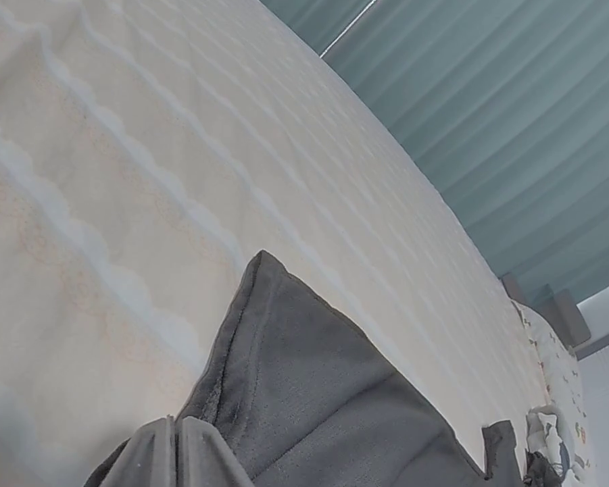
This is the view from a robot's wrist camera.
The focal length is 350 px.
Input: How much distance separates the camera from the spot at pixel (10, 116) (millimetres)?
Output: Its depth is about 131 mm.
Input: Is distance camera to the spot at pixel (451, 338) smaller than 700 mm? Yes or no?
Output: yes
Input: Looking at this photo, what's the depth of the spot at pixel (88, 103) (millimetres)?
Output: 183 mm from the camera.
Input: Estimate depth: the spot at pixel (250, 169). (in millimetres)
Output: It's 292 mm away.
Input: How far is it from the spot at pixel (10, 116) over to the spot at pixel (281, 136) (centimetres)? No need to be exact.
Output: It's about 29 cm.
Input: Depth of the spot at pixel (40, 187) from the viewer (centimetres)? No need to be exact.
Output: I'd say 13 cm.
